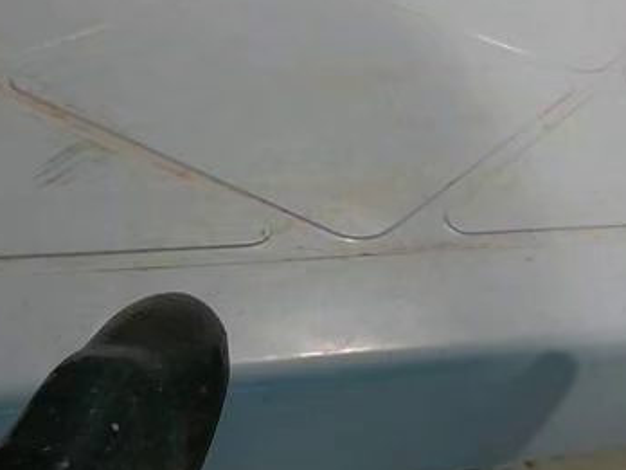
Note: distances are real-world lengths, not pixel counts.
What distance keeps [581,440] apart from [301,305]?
6.4 centimetres

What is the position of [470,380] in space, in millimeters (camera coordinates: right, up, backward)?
(28, -26, -127)

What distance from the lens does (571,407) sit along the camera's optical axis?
13.4cm

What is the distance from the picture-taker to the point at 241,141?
0.169 m

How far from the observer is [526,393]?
13.1 cm

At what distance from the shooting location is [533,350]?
12.7 cm

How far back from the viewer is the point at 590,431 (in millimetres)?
139

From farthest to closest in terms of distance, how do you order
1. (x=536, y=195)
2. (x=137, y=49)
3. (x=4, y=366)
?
(x=137, y=49) → (x=536, y=195) → (x=4, y=366)

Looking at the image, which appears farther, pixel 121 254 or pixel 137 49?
pixel 137 49

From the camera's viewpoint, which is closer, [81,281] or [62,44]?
[81,281]

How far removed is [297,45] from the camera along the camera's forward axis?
0.207 m

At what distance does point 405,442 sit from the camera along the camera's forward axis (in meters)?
0.132

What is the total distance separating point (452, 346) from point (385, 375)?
0.013 meters

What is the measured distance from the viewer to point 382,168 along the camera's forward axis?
0.164 metres

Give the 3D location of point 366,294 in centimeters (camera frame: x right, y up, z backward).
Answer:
(1.0, -1.1, -13.3)

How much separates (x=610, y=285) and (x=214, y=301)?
0.077 meters

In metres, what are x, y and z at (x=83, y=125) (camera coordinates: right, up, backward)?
(-0.050, 0.024, -0.169)

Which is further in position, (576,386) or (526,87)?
(526,87)

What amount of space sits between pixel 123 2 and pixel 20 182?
0.287ft

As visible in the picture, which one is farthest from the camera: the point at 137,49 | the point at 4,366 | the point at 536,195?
the point at 137,49

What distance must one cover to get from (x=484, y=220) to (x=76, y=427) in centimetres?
10.6

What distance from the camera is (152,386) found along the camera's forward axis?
7.5 cm
